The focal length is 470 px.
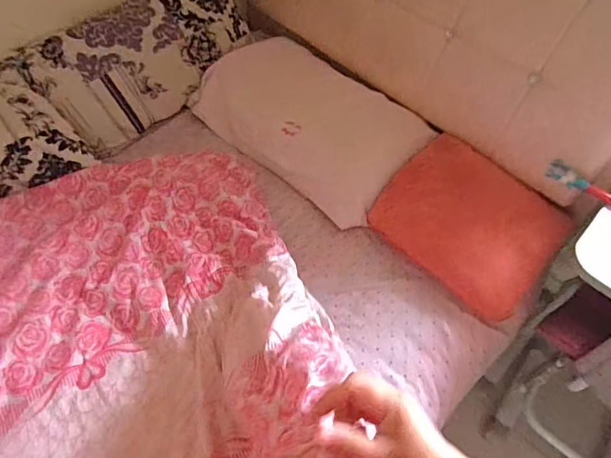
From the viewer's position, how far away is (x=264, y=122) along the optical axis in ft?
4.046

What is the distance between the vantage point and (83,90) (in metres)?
1.123

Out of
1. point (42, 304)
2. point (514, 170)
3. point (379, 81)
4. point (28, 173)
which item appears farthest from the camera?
point (379, 81)

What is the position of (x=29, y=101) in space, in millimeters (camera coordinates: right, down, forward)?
(-613, -283, 1051)

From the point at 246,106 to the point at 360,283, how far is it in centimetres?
56.9

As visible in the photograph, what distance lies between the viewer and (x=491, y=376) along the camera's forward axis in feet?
4.425

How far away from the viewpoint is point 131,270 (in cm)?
97.8

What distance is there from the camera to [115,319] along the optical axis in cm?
92.7

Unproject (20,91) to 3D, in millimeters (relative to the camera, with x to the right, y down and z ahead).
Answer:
(-631, -305, 1048)

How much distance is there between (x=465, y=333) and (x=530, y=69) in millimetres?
581

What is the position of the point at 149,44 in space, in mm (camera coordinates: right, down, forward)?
(-388, -459, 1176)

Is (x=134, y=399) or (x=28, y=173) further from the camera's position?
(x=28, y=173)

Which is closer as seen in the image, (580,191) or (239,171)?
(580,191)

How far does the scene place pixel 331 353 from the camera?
0.598 m

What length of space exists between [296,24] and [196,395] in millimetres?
1079

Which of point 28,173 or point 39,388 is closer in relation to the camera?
point 39,388

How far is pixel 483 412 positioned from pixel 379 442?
1.142 m

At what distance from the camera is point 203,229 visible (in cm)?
105.2

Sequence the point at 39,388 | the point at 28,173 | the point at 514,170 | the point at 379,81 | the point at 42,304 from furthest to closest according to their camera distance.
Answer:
1. the point at 379,81
2. the point at 514,170
3. the point at 28,173
4. the point at 42,304
5. the point at 39,388

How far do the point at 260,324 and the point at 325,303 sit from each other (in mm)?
241

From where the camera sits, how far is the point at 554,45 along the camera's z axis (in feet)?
3.165

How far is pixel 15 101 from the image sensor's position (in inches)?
40.28

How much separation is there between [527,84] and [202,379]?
2.964ft
